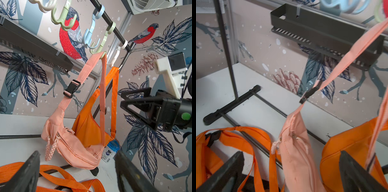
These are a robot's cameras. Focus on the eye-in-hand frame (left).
[request] What margin of depth does the spot at pixel column 138, row 54 have over the spot at pixel column 9, row 102?
[reply] 258 millimetres
[request] What margin of depth does the spot at pixel column 152, row 168 have over the pink bag at column 73, row 149?
[reply] 280 millimetres
[request] What margin of depth does the spot at pixel column 124, row 41 have over the spot at pixel column 98, row 55?
[reply] 96 millimetres
[request] What distance separates the spot at pixel column 171, row 26 from the camera?
[reply] 709 millimetres
[request] How far away from the viewer does the spot at pixel column 134, row 125 sit?
[reply] 745 millimetres
[request] For the log: distance between the spot at pixel column 9, row 102 and the pink bag at column 73, row 149?
[reply] 464 millimetres
